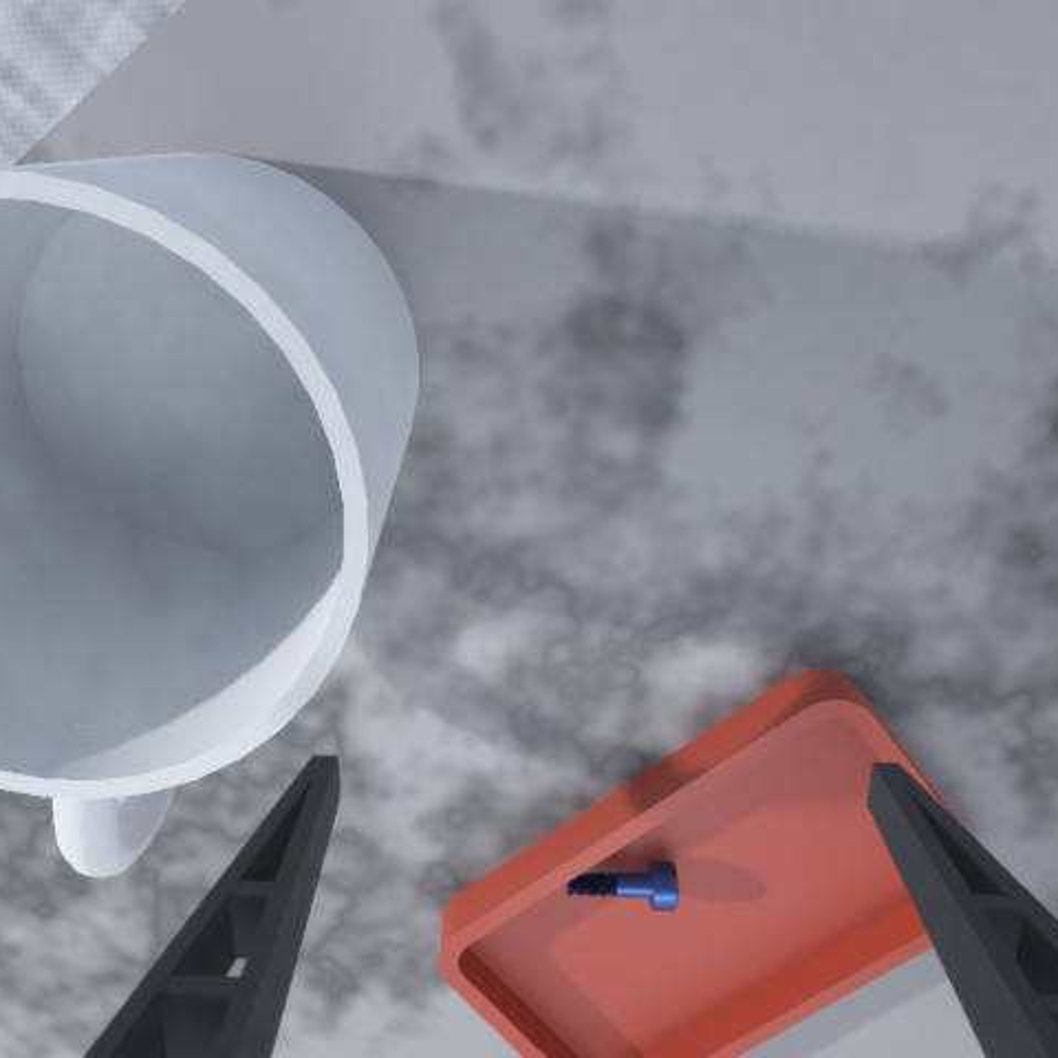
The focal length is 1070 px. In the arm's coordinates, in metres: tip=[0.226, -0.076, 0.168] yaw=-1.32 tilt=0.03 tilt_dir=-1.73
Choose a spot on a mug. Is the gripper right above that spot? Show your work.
Mug: at (84, 470)
Going straight down, the gripper lands at: (561, 523)
Offset right in the image: about -0.101 m
Offset up in the image: about 0.013 m
Image right, in the arm's axes = (cos(yaw), sin(yaw)) = (cos(-1.32), sin(-1.32)) = (0.248, -0.969)
Image up, in the arm's axes = (-sin(yaw), cos(yaw)) = (0.969, 0.248)
Move = offset right * image right + offset up * image up = -0.101 * (0.248, -0.969) + 0.013 * (0.969, 0.248) = (-0.012, 0.101) m
New position = tip + move = (0.226, -0.076) + (-0.012, 0.101) = (0.214, 0.025) m
Distance to move = sqrt((-0.012)^2 + 0.101^2) = 0.102 m
Lined up (within 0.02 m)? 0.102 >= 0.02, so no
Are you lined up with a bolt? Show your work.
Bolt: at (633, 884)
Going straight down, the gripper lands at: (561, 523)
Offset right in the image: about 0.017 m
Offset up in the image: about -0.087 m
Image right, in the arm's axes = (cos(yaw), sin(yaw)) = (cos(-1.32), sin(-1.32)) = (0.248, -0.969)
Image up, in the arm's axes = (-sin(yaw), cos(yaw)) = (0.969, 0.248)
Move = offset right * image right + offset up * image up = 0.017 * (0.248, -0.969) + (-0.087) * (0.969, 0.248) = (-0.080, -0.038) m
New position = tip + move = (0.226, -0.076) + (-0.080, -0.038) = (0.146, -0.114) m
Distance to move = sqrt((-0.080)^2 + (-0.038)^2) = 0.089 m
Lined up (within 0.02 m)? 0.089 >= 0.02, so no
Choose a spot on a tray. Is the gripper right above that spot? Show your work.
Tray: at (746, 884)
Going straight down, the gripper lands at: (561, 523)
Offset right in the image: about 0.046 m
Offset up in the image: about -0.093 m
Image right, in the arm's axes = (cos(yaw), sin(yaw)) = (cos(-1.32), sin(-1.32)) = (0.248, -0.969)
Image up, in the arm's axes = (-sin(yaw), cos(yaw)) = (0.969, 0.248)
Move = offset right * image right + offset up * image up = 0.046 * (0.248, -0.969) + (-0.093) * (0.969, 0.248) = (-0.079, -0.068) m
New position = tip + move = (0.226, -0.076) + (-0.079, -0.068) = (0.147, -0.144) m
Distance to move = sqrt((-0.079)^2 + (-0.068)^2) = 0.104 m
Lined up (within 0.02 m)? 0.104 >= 0.02, so no
